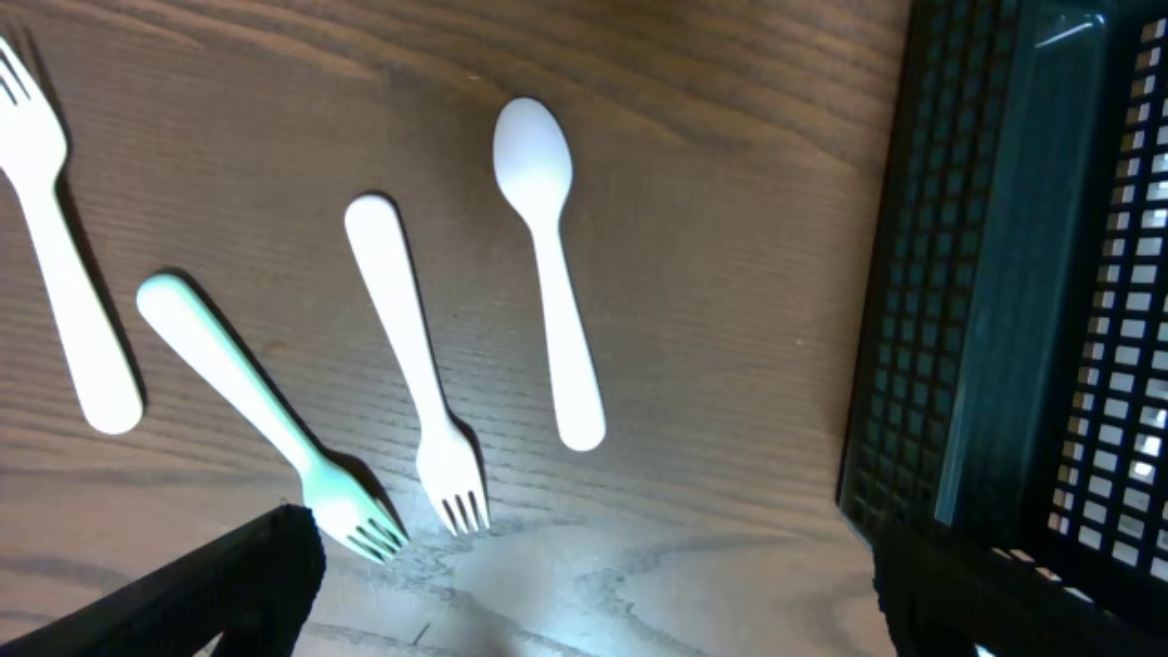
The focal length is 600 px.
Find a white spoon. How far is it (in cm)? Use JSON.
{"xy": [533, 161], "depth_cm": 26.0}
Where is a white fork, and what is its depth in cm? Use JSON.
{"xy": [448, 464], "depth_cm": 27.2}
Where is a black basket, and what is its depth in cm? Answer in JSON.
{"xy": [1008, 435], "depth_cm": 30.1}
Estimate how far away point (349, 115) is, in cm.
25.5
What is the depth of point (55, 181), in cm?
24.2
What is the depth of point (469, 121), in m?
0.261
